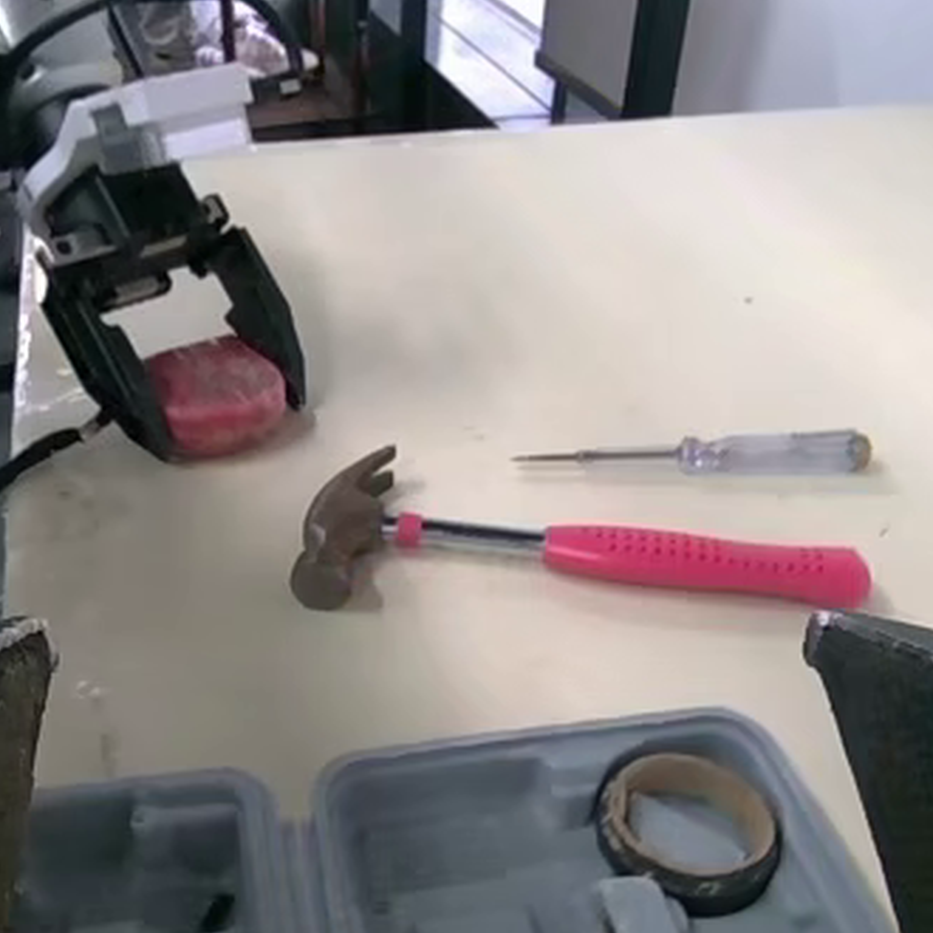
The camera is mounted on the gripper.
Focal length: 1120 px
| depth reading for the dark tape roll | 11 in. |
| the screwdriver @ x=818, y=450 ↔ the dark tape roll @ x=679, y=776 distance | 7 in. |
